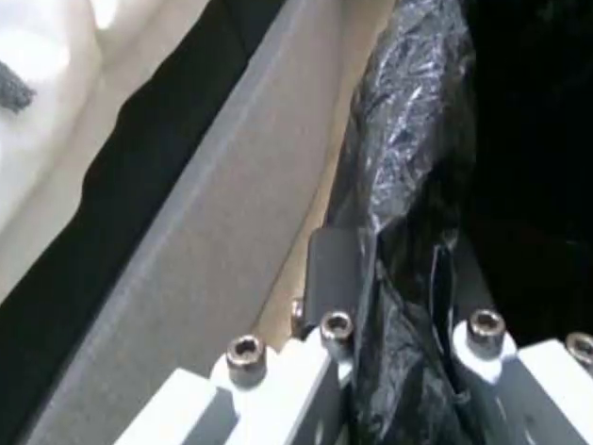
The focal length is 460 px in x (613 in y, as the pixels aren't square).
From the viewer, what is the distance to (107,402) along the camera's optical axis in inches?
16.76

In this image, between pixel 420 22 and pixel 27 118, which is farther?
pixel 27 118

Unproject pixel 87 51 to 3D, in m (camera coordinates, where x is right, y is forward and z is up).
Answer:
(-0.154, 0.356, 0.095)

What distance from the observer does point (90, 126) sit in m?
0.388

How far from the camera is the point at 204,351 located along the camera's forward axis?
523 mm

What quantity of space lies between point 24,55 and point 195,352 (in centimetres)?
28.8

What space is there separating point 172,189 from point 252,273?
13.4cm

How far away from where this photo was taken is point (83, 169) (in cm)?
38.5

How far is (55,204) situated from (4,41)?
97 millimetres

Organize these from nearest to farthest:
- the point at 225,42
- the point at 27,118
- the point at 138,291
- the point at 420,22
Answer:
the point at 420,22, the point at 27,118, the point at 138,291, the point at 225,42

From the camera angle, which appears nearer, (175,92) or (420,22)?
(420,22)

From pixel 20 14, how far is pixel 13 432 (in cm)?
22.4

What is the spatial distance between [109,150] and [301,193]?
0.309 metres

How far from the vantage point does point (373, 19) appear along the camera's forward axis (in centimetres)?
104.4

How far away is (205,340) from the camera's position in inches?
20.66

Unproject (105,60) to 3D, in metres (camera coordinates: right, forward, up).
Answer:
(-0.157, 0.395, 0.100)

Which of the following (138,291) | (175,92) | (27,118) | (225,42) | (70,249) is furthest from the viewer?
(225,42)

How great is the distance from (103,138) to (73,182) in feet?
0.165

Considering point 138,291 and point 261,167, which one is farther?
point 261,167

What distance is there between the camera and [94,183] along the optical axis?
1.373ft

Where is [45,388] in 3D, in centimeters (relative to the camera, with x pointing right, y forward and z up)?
(-19.6, 38.0, -9.8)

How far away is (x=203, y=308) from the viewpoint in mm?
520

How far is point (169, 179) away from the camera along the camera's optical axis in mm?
504
